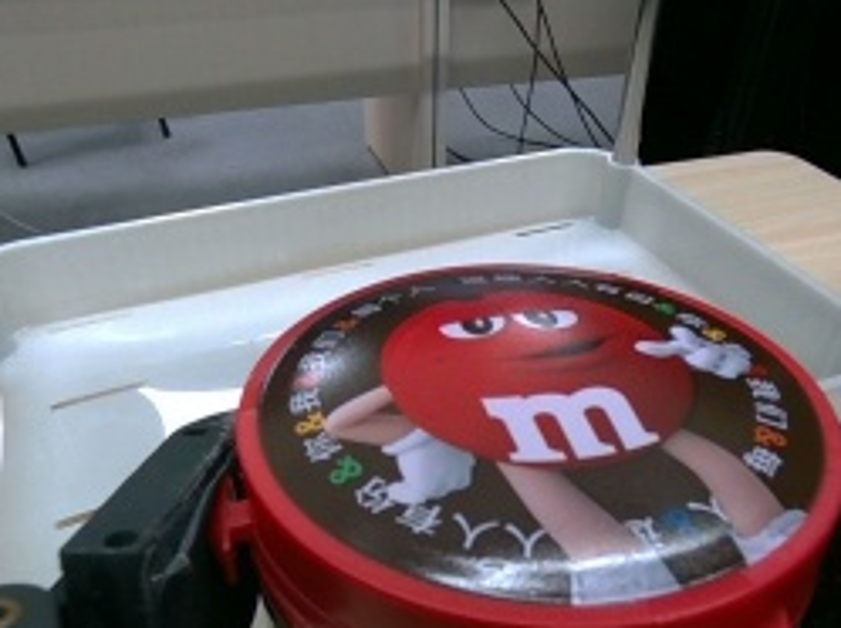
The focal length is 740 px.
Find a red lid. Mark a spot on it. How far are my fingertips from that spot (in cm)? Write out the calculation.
Where the fingertips would meet: at (511, 450), depth ≈ 11.4 cm
Red lid: at (545, 450), depth ≈ 7.4 cm
Forward = object depth − fingertip depth = 7.4 − 11.4 = -4.0 cm
Right of the fingertips ≈ 0.0 cm
Down from the fingertips ≈ -0.3 cm
Straight-line distance = √(forward² + right² + down²) = √((-4.0)² + 0.0² + (-0.3)²) = 4.0 cm
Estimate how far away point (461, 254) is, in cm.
38.0
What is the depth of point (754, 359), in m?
0.089
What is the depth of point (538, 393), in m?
0.082
